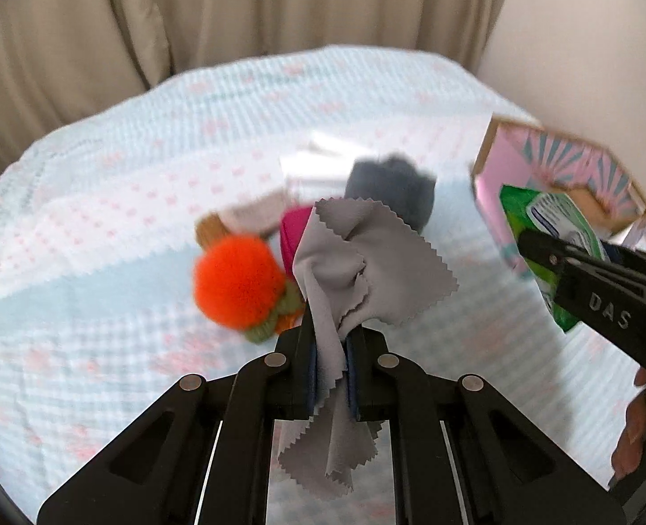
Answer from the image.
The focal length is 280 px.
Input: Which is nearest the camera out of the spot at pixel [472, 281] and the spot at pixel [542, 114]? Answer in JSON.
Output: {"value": "spot at pixel [472, 281]"}
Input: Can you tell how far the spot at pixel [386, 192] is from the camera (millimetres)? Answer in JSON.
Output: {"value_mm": 257}
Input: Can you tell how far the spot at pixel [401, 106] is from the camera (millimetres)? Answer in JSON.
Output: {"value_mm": 453}
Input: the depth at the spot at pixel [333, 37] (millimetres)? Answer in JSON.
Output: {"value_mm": 603}
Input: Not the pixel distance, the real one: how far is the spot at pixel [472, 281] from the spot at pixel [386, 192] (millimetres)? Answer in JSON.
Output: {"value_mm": 131}
